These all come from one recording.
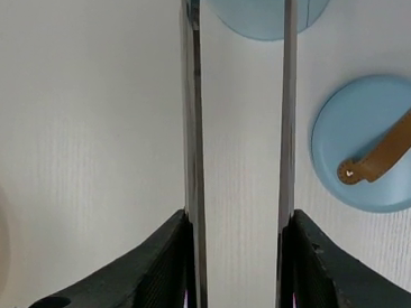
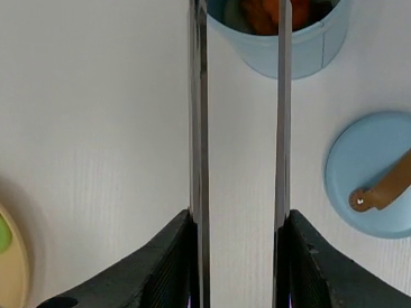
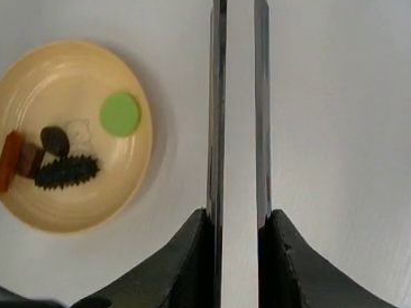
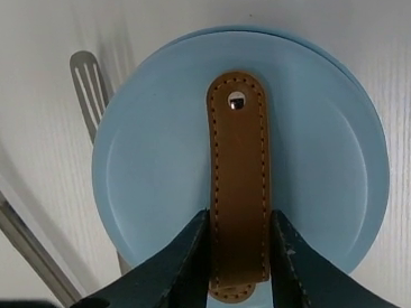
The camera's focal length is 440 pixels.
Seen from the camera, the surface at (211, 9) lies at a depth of 29.5 centimeters.
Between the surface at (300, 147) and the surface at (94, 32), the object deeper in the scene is the surface at (94, 32).
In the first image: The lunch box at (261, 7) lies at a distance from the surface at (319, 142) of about 13.0 centimeters.
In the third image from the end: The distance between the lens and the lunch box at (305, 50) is 28.4 centimeters.
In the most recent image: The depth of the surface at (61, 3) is 31.4 centimeters.
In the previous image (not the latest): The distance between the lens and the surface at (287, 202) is 41.3 centimeters.
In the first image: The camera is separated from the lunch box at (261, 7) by 24.9 centimeters.
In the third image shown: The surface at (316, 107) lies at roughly 41.0 centimeters from the camera.
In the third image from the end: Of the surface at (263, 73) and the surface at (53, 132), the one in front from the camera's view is the surface at (263, 73).
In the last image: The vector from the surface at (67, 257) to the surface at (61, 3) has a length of 19.5 centimeters.
